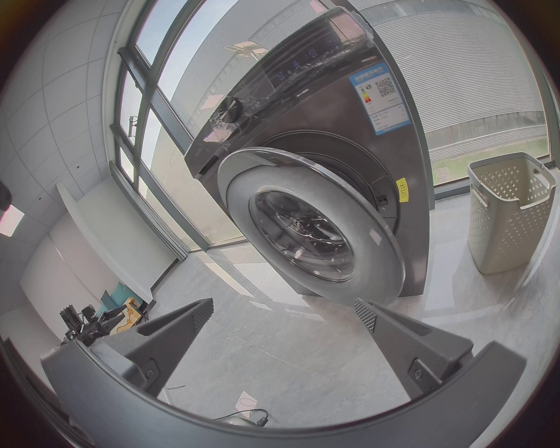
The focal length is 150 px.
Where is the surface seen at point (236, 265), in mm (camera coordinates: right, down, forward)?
(-438, 421, 1472)

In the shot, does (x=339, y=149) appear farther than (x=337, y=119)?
Yes

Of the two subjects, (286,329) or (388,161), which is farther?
(286,329)

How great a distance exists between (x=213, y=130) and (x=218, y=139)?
0.026m

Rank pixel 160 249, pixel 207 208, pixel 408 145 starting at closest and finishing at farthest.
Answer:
pixel 408 145
pixel 207 208
pixel 160 249

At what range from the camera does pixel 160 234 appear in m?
2.835

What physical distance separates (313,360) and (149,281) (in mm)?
3788

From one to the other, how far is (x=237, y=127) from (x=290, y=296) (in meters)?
0.827

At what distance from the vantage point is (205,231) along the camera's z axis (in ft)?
7.433

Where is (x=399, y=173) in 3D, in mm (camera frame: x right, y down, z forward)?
(224, -94, 232)

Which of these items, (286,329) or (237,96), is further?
(286,329)

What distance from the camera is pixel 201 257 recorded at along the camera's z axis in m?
2.380

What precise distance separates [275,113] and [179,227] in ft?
10.242

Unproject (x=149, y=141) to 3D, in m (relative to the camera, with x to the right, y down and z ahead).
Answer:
(-1.711, -1.069, 1.442)

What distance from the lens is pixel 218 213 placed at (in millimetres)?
1752

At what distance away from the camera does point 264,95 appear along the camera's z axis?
23.1cm

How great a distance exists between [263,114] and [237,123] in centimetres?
6.7

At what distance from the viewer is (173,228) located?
2894 millimetres

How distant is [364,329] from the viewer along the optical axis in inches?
18.15

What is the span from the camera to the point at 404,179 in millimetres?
233

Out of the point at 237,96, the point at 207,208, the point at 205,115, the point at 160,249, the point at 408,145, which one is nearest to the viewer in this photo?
the point at 408,145

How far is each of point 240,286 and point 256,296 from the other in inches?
9.91

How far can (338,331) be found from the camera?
51.5 centimetres
